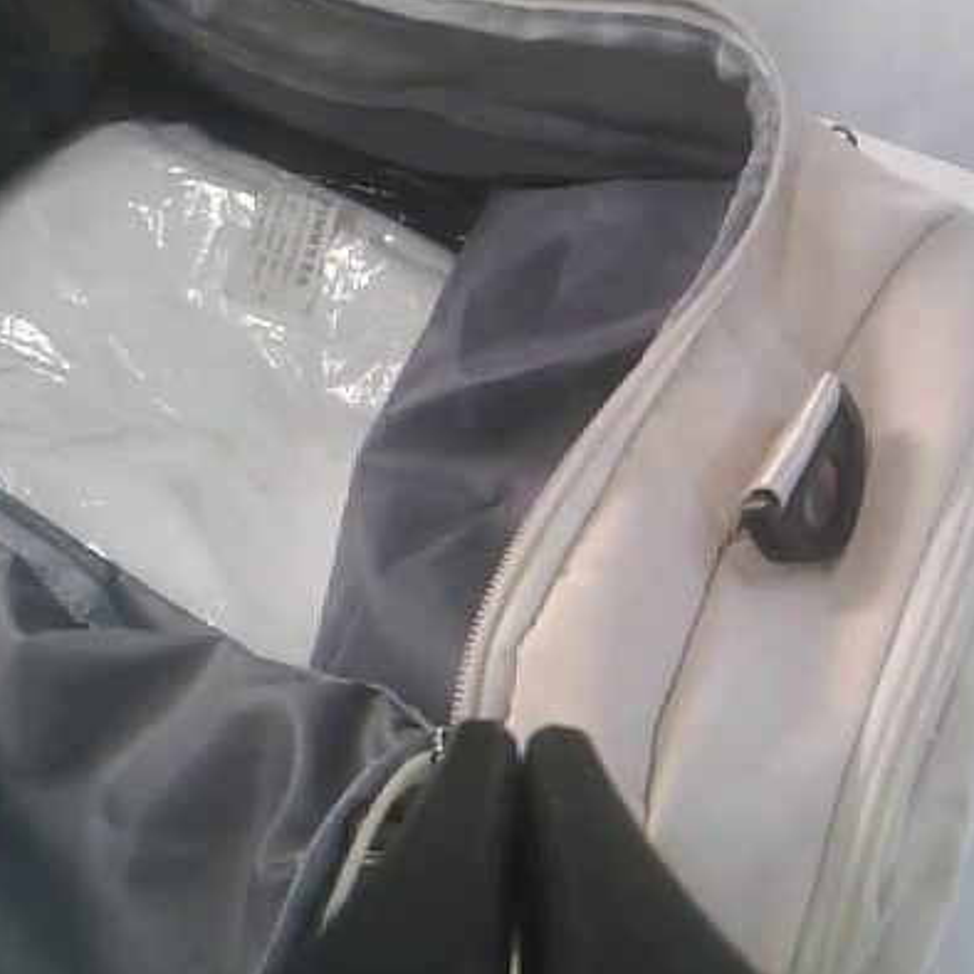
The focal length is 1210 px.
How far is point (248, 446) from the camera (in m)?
0.477
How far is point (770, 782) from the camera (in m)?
0.229
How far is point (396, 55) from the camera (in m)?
0.401
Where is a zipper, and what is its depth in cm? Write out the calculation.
Pixel: (933, 639)
Edges: (878, 683), (942, 704)
Apparent size = √((942 - 878)² + (704 - 683)²) = 67 px
Actual size ≈ 1.3 cm
Depth = focal length · actual size / apparent size = 1210 · 1.3 / 67 = 23.5 cm
